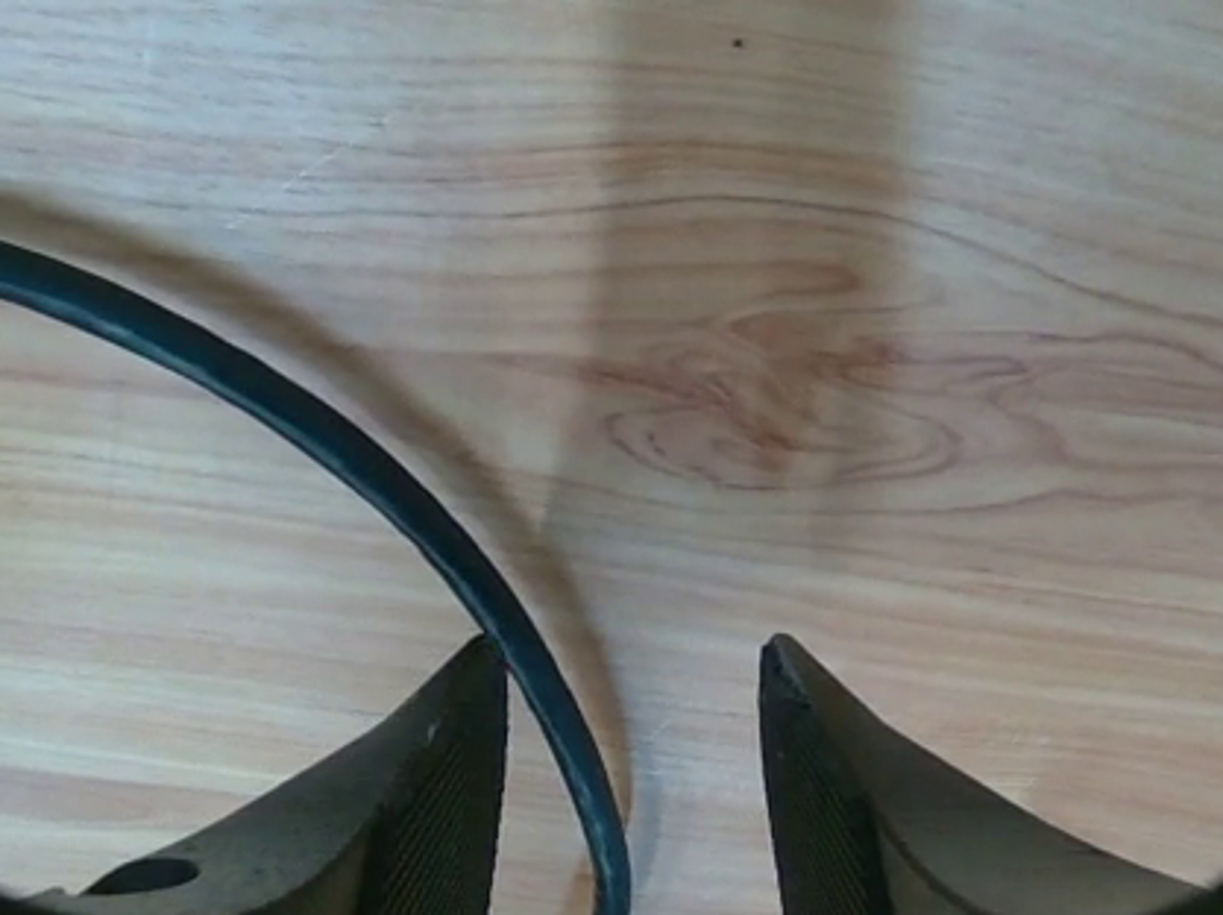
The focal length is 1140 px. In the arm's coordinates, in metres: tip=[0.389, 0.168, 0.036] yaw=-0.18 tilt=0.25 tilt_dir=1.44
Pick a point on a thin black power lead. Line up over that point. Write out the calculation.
Thin black power lead: pixel (24, 277)
Where the gripper would land: (635, 578)
Gap right in the image ~ -0.071 m
Gap up in the image ~ 0.049 m
Image right, in the arm's axes = (cos(yaw), sin(yaw)) = (cos(-0.18), sin(-0.18)) = (0.984, -0.179)
Image up, in the arm's axes = (-sin(yaw), cos(yaw)) = (0.179, 0.984)
Move = gap right * image right + gap up * image up = -0.071 * (0.984, -0.179) + 0.049 * (0.179, 0.984) = (-0.061, 0.061) m
Target = tip + move = (0.389, 0.168) + (-0.061, 0.061) = (0.328, 0.229) m
Distance to move = sqrt((-0.061)**2 + 0.061**2) = 0.086 m
Lined up before the move (within 0.02 m)? 0.086 >= 0.02, so no
